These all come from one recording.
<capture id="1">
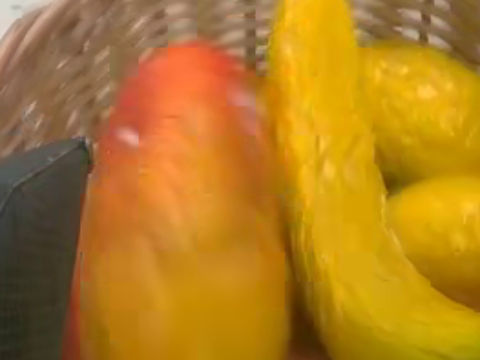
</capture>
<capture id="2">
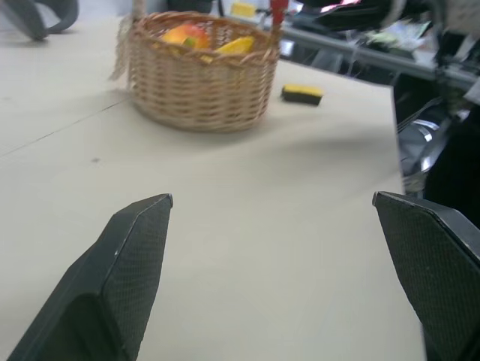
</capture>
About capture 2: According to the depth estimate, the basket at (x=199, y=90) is 0.315 m from the camera.
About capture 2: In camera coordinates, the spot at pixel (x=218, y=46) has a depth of 0.446 m.
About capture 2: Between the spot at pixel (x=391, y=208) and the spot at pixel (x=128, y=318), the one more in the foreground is the spot at pixel (x=128, y=318).
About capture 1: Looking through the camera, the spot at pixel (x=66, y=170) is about 0.093 m away.
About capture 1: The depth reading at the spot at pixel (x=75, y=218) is 0.096 m.
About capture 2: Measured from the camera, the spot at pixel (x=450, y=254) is 0.064 m away.
